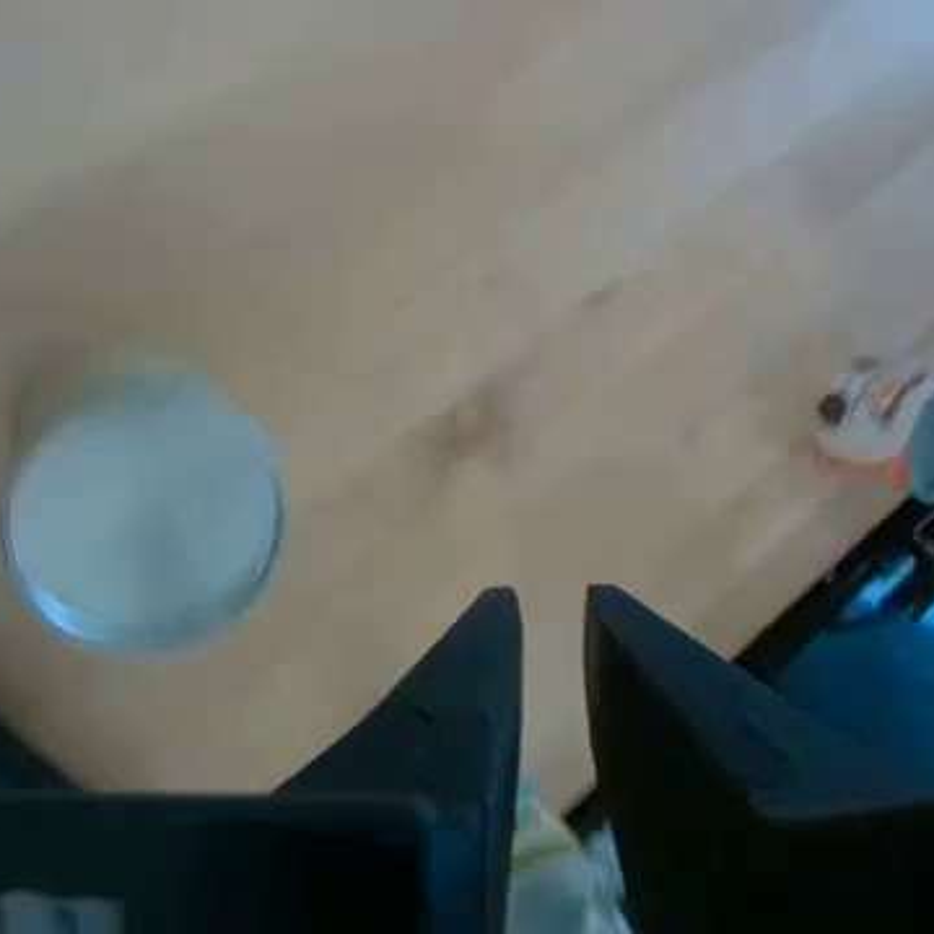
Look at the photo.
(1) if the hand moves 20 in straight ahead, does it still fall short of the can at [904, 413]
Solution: no
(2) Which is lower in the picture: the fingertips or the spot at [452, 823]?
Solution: the spot at [452, 823]
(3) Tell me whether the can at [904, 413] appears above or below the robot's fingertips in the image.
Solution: above
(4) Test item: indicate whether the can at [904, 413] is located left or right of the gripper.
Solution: right
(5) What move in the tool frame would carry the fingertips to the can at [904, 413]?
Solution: right 7.9 in, down 2.1 in, forward 11.6 in
